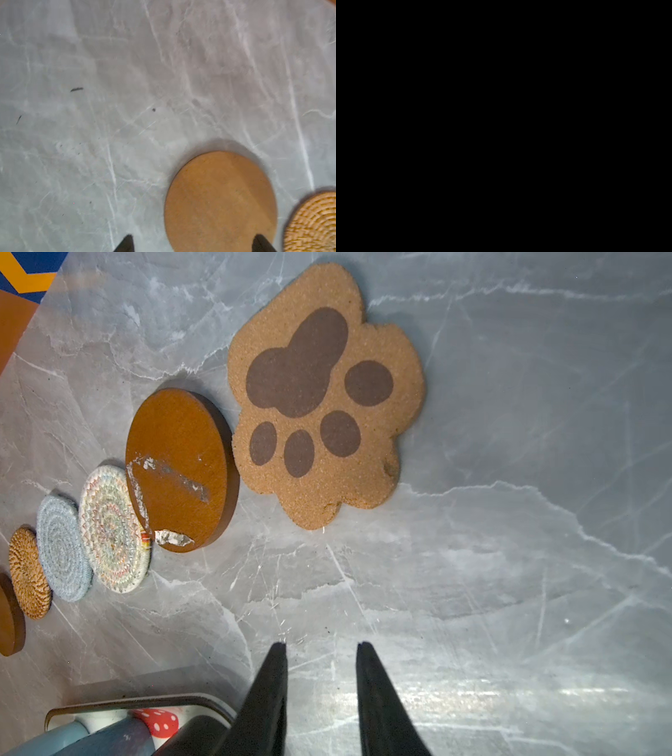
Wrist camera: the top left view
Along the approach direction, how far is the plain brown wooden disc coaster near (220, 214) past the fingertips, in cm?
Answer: 7.4
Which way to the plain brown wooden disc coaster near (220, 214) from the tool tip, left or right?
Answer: right
